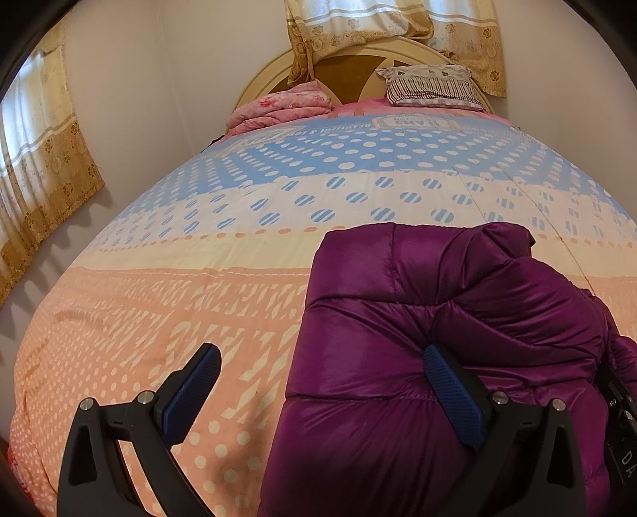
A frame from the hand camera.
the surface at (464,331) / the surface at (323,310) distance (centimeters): 6.2
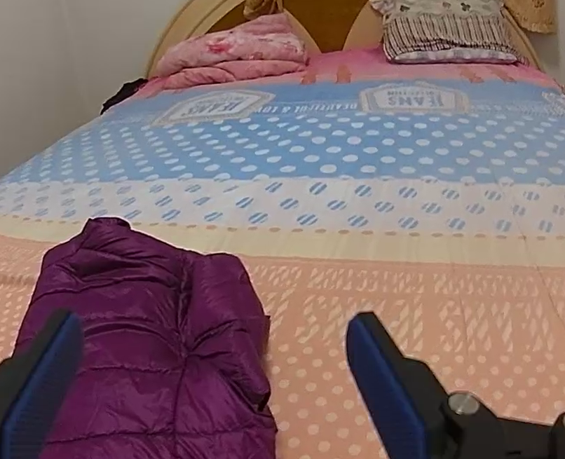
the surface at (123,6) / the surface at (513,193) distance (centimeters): 213.4
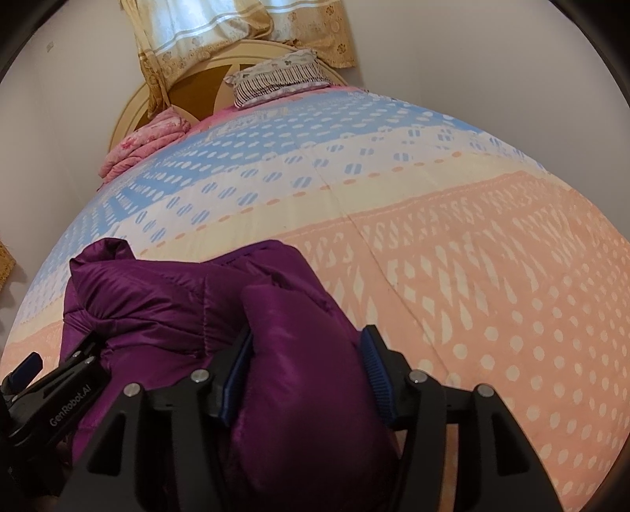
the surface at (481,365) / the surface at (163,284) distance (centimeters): 18.1
